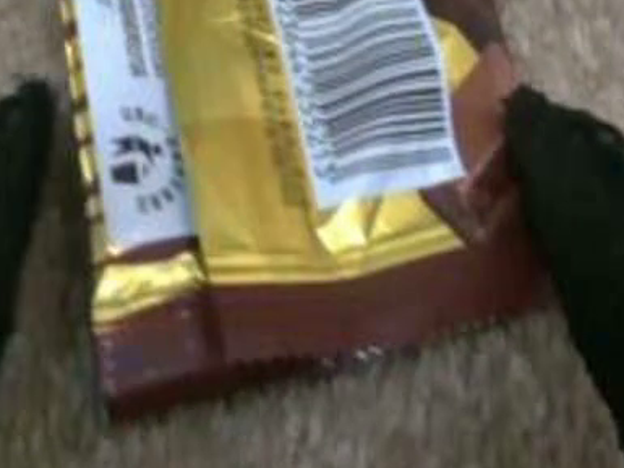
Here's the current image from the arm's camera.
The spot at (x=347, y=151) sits 12.2 cm from the camera.
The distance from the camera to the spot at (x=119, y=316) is 10.9 cm.
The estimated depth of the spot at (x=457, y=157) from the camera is 12.5 cm.
